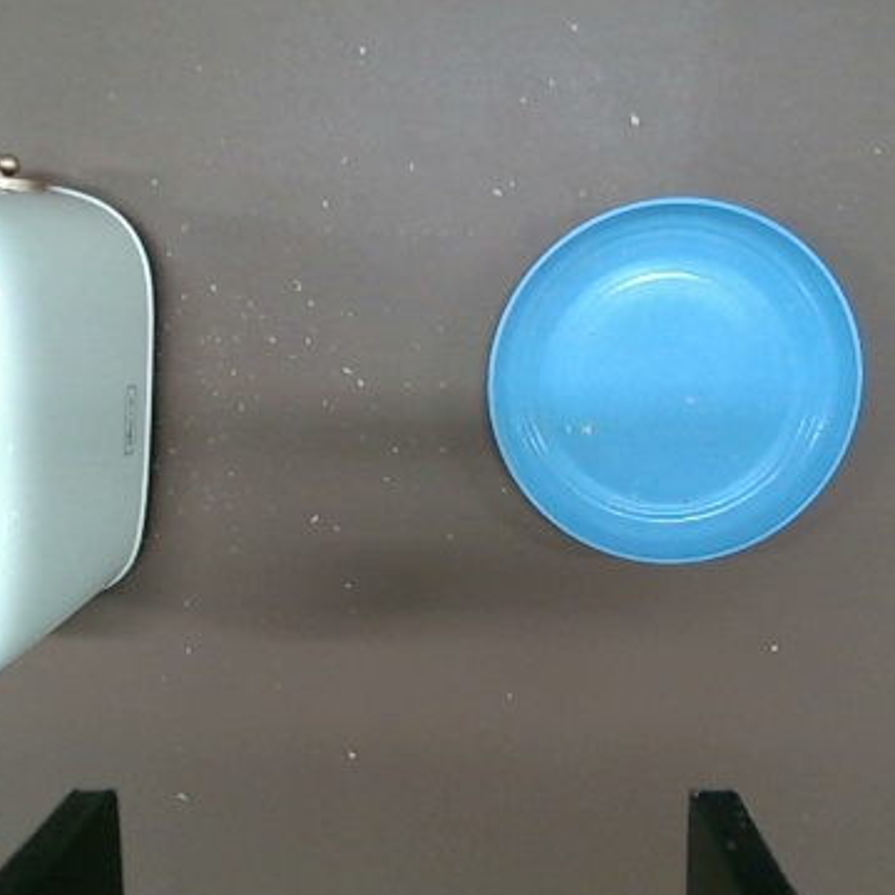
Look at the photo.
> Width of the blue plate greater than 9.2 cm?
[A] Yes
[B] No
A
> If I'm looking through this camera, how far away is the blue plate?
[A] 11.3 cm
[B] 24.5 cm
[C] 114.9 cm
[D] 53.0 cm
D
